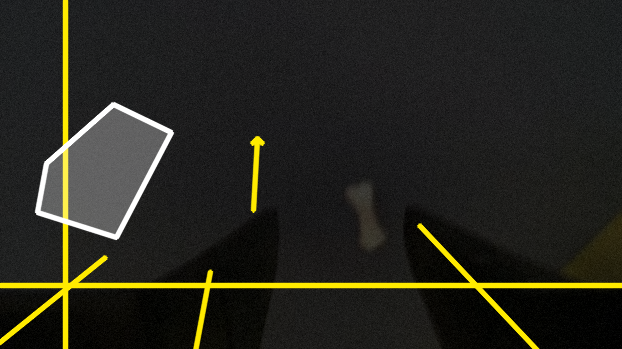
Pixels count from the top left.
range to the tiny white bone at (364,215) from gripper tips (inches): 0.6
